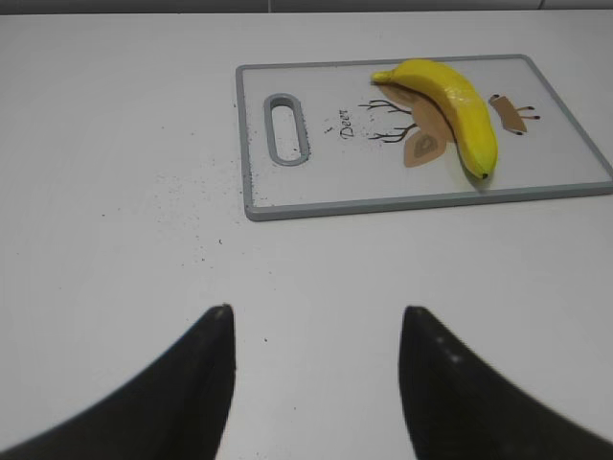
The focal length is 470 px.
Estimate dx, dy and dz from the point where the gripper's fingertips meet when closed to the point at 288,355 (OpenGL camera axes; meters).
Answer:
(-0.017, -0.068, -0.222)

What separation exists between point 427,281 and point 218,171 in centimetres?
22.0

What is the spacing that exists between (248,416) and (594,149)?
1.363 ft

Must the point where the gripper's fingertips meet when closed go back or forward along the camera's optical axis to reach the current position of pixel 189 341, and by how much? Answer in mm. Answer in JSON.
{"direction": "back", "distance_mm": 23}

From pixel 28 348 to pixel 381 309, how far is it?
0.261m

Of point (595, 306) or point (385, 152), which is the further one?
point (385, 152)

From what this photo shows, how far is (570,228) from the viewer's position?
0.418 metres

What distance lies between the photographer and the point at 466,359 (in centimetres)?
9.1

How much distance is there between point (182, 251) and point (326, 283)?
12.4cm

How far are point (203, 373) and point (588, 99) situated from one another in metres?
0.575

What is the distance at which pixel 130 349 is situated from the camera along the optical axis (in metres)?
0.343

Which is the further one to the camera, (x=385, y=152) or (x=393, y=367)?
(x=385, y=152)

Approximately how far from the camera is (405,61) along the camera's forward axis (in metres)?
0.516

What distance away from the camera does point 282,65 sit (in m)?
0.555

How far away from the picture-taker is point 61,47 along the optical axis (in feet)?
1.901

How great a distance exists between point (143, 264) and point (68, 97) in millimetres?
250

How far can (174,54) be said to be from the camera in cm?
57.4

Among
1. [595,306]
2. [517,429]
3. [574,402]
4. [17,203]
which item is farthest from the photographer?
[17,203]

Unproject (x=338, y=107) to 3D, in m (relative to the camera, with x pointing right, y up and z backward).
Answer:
(0.032, 0.118, -0.511)

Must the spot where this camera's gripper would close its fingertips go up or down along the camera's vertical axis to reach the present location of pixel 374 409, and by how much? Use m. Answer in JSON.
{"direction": "down", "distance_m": 0.098}

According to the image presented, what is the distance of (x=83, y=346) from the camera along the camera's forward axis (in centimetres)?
34.4

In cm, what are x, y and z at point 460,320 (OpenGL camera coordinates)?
(11.6, -8.0, -36.1)

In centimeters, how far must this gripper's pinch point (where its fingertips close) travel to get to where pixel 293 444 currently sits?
21.8

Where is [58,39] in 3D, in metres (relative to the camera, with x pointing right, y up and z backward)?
(-0.311, 0.220, -0.590)

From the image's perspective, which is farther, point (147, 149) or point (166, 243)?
point (147, 149)

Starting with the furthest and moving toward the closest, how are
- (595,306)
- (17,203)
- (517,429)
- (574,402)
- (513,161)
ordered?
(513,161)
(17,203)
(595,306)
(574,402)
(517,429)

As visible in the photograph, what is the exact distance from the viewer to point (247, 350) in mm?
344
